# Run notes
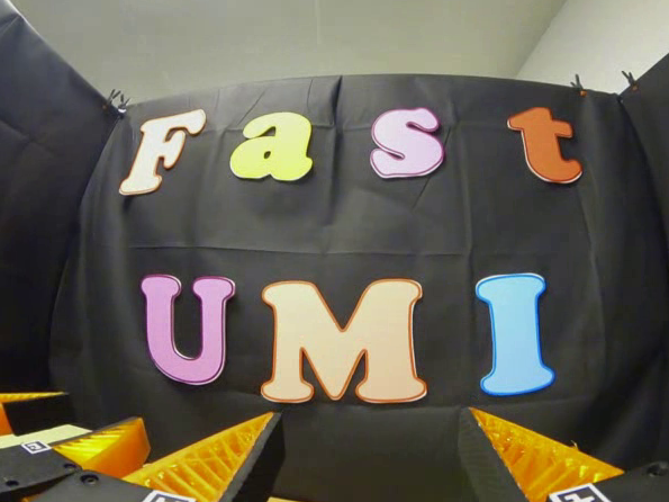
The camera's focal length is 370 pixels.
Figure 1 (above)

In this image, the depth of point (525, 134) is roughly 86.9 centimeters.
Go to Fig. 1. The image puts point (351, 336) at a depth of 73.4 centimeters.
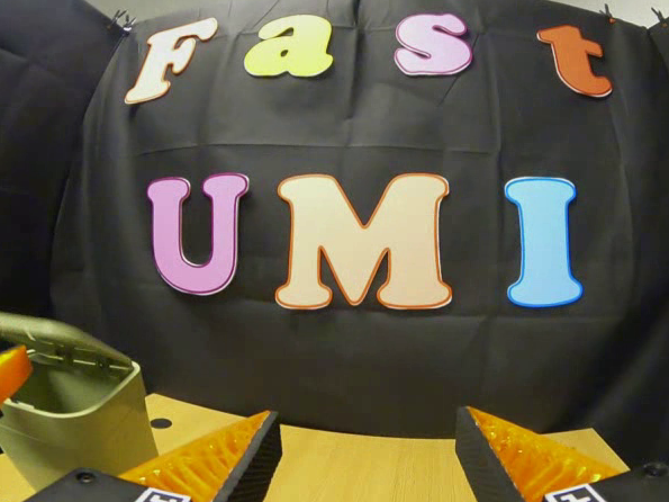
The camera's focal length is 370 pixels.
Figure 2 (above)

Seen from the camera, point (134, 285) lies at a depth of 79.3 centimeters.
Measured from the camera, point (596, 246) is 59.8 centimeters away.
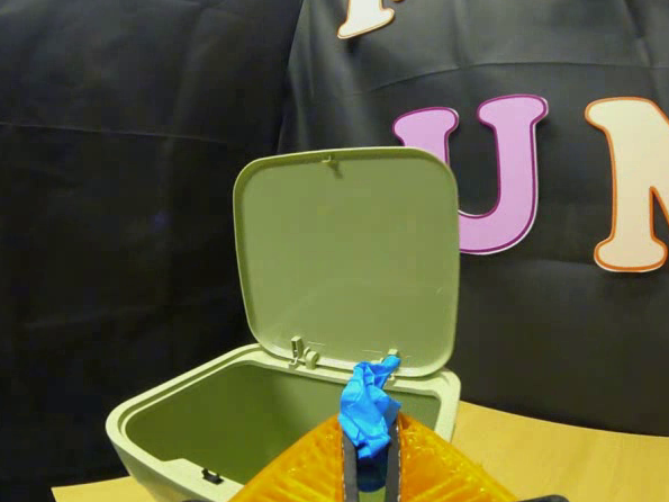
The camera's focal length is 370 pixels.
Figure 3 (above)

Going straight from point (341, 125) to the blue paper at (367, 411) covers 74.3 centimeters.
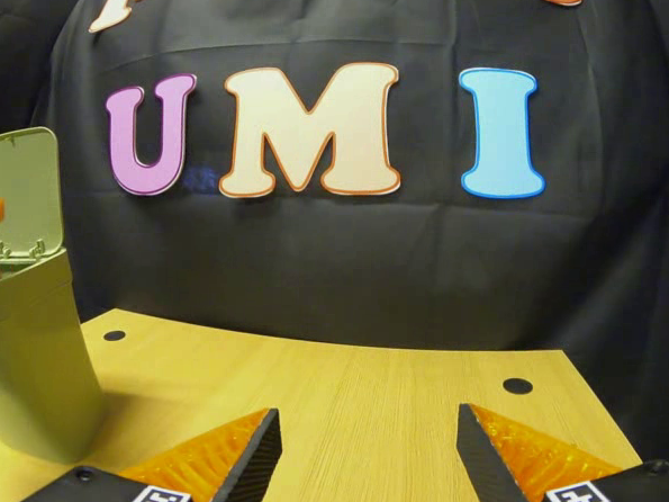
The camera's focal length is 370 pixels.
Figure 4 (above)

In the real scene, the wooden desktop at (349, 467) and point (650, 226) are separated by 78.9 centimeters, point to point.
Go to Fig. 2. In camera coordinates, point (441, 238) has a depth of 67.4 centimeters.
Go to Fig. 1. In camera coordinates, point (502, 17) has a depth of 179.3 centimeters.
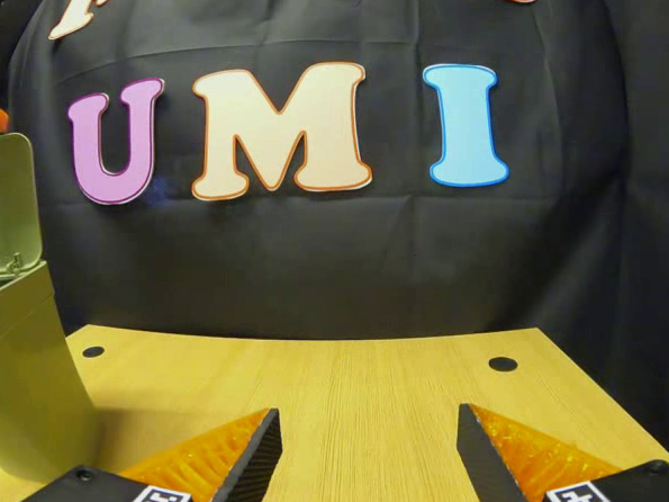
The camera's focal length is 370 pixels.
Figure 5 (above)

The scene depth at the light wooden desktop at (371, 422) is 43.5 centimeters.
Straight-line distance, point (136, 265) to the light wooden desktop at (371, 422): 59.8 centimeters.
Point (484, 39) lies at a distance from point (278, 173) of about 56.6 centimeters.
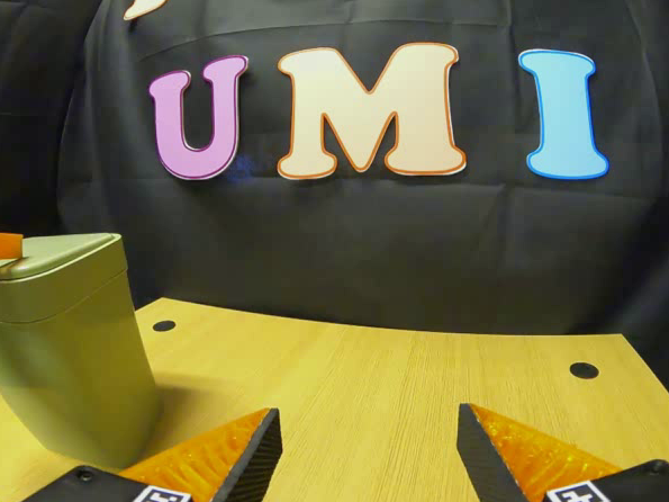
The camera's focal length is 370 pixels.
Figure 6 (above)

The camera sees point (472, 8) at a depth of 52.2 centimeters.
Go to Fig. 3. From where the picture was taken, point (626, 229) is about 39.1 centimeters away.
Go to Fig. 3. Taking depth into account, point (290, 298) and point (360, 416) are 20.4 centimeters apart.
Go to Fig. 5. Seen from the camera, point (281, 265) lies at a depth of 69.7 centimeters.
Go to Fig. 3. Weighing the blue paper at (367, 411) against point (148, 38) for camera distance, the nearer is the blue paper at (367, 411).
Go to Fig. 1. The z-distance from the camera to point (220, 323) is 78.0 centimeters.
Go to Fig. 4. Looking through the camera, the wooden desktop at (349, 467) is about 35.6 centimeters away.
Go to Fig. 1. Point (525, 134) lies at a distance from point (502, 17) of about 185.6 centimeters.
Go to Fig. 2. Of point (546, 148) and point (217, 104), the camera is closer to point (546, 148).
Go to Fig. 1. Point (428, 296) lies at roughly 73.9 centimeters from the camera.
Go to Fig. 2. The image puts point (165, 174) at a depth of 80.6 centimeters.
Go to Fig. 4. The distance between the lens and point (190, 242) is 72.9 centimeters.
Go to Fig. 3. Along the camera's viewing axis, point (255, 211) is 30.8 centimeters out.
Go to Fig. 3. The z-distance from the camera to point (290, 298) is 31.2 centimeters.
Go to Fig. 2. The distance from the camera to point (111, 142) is 85.6 centimeters.
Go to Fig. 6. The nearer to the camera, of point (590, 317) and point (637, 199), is point (637, 199).
